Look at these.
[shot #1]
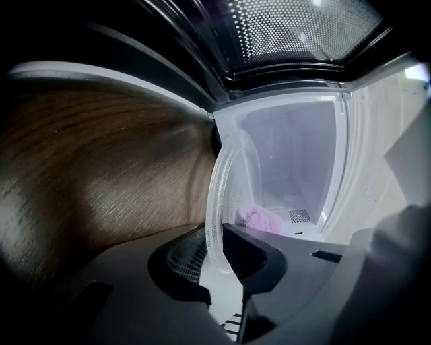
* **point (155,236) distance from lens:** 0.062 m.
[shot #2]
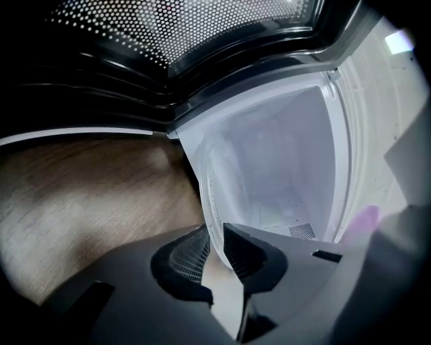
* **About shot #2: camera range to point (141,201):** 0.095 m.
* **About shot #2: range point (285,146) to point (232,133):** 0.193 m.
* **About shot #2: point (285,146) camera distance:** 0.307 m.
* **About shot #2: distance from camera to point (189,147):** 0.148 m.
